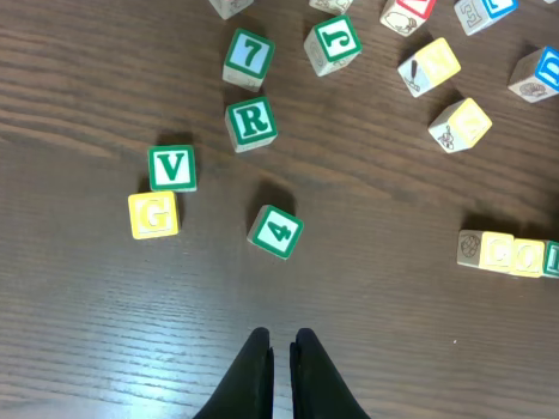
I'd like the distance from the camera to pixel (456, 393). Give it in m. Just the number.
0.34
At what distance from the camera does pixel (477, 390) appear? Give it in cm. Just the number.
34
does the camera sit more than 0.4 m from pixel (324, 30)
No.
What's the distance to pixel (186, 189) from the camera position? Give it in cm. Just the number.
27
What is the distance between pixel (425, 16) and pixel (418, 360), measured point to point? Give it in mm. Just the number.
283
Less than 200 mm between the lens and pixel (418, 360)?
No.
